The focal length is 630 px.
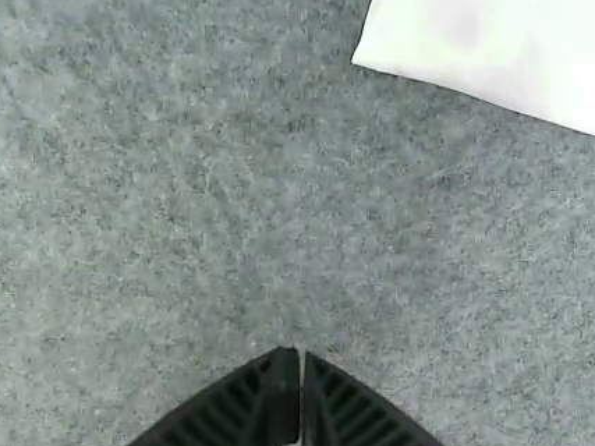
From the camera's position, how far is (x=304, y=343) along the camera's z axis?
25.0cm

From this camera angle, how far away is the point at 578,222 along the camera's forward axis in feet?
0.78

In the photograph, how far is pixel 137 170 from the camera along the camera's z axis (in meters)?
0.24

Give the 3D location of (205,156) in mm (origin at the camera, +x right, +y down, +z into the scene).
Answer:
(-34, -24, 236)

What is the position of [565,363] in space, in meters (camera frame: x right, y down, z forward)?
(0.110, 0.057, 0.249)

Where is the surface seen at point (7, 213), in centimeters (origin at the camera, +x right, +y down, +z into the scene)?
(-10.7, -0.3, 24.2)

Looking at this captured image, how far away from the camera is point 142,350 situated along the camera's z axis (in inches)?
9.91

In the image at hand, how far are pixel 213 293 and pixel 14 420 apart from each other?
98 mm

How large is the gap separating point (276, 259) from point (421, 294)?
2.32 inches

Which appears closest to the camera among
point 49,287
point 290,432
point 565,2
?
point 290,432

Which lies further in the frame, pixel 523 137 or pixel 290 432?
pixel 523 137

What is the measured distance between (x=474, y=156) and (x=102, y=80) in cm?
13.7

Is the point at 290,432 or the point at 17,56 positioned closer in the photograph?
the point at 290,432

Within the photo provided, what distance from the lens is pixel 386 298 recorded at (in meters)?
0.24

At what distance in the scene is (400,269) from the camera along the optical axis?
0.796ft

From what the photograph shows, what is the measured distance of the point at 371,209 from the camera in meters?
0.24

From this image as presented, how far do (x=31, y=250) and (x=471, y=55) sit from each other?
176mm

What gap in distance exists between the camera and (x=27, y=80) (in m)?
0.23

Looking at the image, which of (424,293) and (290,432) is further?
(424,293)

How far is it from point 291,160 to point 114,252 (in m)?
0.08

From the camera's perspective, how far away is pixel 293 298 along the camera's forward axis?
24.6 cm

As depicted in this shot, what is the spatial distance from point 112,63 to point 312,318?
118 mm

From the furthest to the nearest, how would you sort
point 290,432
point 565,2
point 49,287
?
point 49,287 → point 565,2 → point 290,432
